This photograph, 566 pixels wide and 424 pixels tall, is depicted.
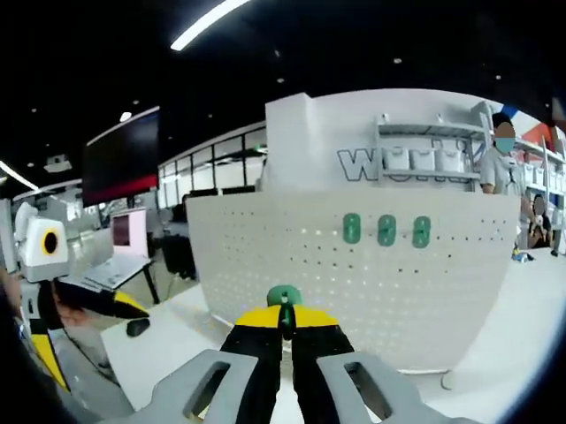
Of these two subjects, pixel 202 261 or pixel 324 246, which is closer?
pixel 324 246

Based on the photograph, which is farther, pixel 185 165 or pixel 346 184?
pixel 185 165

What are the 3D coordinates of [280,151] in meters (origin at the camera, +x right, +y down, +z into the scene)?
(-0.088, -1.029, 2.737)

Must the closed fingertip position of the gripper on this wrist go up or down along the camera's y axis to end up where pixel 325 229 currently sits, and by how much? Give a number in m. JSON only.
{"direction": "up", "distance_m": 0.040}

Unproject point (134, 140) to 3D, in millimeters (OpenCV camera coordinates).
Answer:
(-612, -319, 520)

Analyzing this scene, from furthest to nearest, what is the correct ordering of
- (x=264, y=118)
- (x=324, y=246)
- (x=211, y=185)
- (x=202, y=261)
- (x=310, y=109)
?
(x=211, y=185)
(x=264, y=118)
(x=310, y=109)
(x=202, y=261)
(x=324, y=246)

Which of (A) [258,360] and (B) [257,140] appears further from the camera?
(B) [257,140]

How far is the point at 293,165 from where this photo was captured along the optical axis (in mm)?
2690

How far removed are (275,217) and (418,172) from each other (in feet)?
6.505

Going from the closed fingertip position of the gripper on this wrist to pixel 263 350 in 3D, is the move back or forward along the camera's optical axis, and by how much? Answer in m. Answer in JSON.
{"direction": "back", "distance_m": 0.068}

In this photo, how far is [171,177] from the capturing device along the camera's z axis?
514.7 centimetres

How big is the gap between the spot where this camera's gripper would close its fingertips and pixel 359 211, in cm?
16.2

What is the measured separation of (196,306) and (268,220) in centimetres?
47.6

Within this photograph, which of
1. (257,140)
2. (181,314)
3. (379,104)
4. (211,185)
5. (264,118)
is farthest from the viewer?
(211,185)

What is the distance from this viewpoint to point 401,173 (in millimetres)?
1683

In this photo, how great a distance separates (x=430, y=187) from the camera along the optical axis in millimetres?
1994

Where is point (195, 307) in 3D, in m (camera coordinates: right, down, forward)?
(-0.316, 0.311, 0.546)

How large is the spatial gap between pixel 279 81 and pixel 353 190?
2541 mm

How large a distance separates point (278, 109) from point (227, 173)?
219.5 centimetres

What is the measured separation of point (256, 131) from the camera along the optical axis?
3.682m

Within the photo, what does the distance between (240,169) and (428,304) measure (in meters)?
4.241

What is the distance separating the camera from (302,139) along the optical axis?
2544 mm

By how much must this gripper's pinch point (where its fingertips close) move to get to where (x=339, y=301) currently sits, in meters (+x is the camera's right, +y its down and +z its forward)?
(0.077, 0.085, 0.158)

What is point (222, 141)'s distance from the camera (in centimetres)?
419.8

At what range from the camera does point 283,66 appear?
1756 mm

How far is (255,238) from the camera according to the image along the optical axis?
1.143 ft

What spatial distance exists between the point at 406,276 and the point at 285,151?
271.9 centimetres
